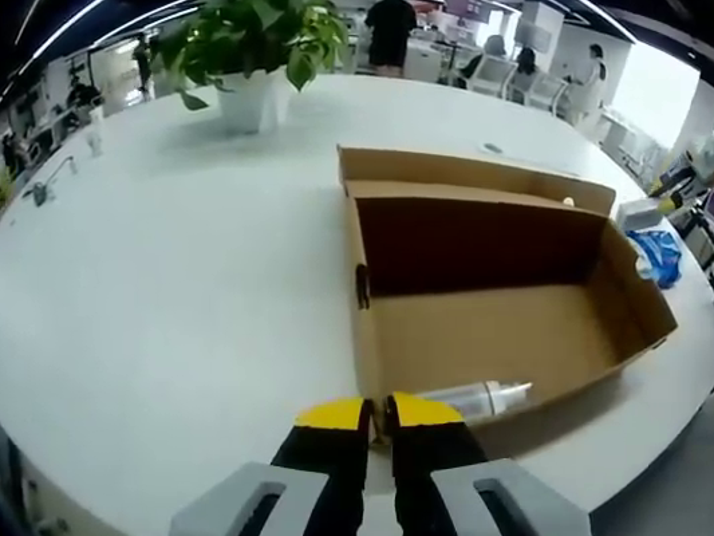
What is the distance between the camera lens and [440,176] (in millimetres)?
344

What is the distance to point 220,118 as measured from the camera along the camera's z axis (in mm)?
540

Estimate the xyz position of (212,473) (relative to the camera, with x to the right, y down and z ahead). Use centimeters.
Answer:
(-10.6, 14.3, 14.0)

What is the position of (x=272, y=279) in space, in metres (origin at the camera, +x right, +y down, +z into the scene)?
(-0.078, 0.010, 0.254)

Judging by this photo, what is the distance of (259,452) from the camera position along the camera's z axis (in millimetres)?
157

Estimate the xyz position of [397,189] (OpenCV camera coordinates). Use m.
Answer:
(0.046, -0.091, 0.316)

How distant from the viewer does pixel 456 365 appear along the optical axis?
204 mm

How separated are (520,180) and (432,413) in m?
0.39

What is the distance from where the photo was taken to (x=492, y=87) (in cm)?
213.6

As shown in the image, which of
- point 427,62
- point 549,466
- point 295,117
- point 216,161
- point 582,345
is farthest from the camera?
point 427,62

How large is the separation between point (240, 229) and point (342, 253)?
121 mm

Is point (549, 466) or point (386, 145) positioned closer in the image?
point (549, 466)

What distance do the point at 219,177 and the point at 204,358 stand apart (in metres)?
0.28

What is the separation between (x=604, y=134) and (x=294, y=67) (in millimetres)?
5078

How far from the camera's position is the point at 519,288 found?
25.7cm

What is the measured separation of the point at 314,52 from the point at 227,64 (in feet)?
0.48

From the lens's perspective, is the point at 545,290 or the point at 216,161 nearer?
the point at 545,290

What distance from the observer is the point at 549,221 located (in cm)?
21.9

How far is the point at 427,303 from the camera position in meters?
0.24

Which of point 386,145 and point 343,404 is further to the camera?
point 386,145

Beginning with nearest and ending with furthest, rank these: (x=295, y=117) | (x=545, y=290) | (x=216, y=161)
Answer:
(x=545, y=290), (x=216, y=161), (x=295, y=117)

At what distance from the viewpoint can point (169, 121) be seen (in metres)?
0.57

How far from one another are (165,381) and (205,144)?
17.41 inches
